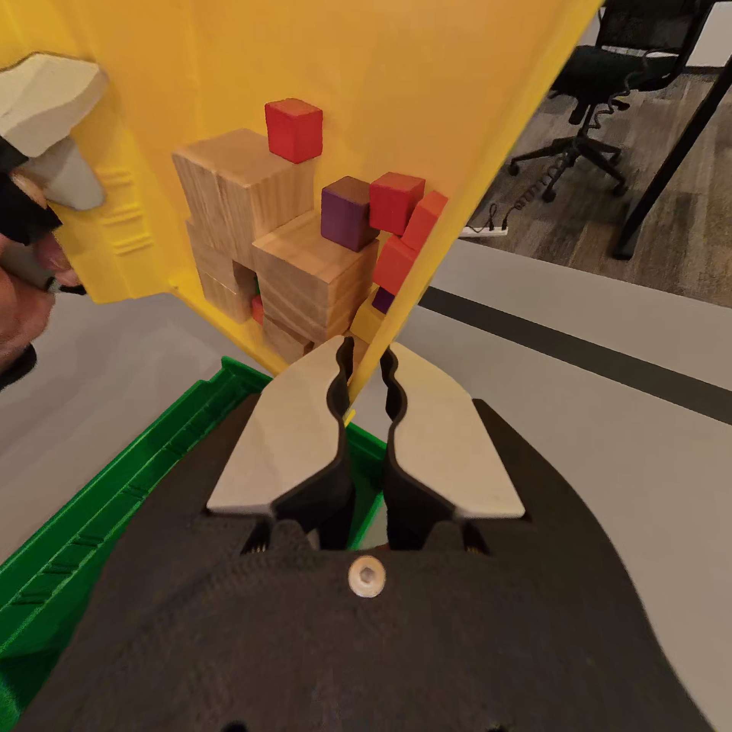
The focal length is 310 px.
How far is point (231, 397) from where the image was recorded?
339mm

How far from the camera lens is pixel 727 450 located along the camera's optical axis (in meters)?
0.310

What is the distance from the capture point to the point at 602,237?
1.579 m

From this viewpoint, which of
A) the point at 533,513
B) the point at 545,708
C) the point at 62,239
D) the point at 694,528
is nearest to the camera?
the point at 545,708

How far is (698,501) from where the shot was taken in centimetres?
28.7

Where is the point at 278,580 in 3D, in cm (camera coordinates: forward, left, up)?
(4.9, 1.4, -3.4)

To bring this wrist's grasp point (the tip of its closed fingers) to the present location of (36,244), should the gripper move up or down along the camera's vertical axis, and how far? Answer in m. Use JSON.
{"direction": "up", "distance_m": 0.065}

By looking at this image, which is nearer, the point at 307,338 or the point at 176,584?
the point at 176,584

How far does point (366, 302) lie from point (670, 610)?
344 millimetres

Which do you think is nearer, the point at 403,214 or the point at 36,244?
the point at 403,214

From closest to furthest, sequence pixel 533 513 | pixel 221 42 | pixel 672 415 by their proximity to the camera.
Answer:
pixel 533 513 → pixel 221 42 → pixel 672 415

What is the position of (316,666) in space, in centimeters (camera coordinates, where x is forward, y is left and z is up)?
(4.1, 0.7, -4.0)

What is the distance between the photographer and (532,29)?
94 millimetres

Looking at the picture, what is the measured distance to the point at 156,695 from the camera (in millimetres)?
38

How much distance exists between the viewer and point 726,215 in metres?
1.581

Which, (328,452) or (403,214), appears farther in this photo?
(403,214)

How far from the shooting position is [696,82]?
2616 millimetres

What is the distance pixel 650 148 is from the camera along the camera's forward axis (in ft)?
6.762

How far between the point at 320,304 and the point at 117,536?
0.303 meters

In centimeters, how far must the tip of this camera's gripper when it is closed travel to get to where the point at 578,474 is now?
29.7

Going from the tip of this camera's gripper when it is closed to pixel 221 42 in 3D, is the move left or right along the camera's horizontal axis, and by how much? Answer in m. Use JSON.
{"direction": "left", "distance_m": 0.073}

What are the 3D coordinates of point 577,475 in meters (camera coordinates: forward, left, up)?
(0.311, -0.214, -0.111)

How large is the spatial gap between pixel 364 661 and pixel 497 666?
0.018m

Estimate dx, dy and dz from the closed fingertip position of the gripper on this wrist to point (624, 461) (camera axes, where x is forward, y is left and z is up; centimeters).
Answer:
(17.0, -26.3, -10.7)

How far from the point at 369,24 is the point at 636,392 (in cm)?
42.4

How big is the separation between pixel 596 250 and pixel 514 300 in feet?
4.890

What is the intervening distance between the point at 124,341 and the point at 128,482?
12.36 inches
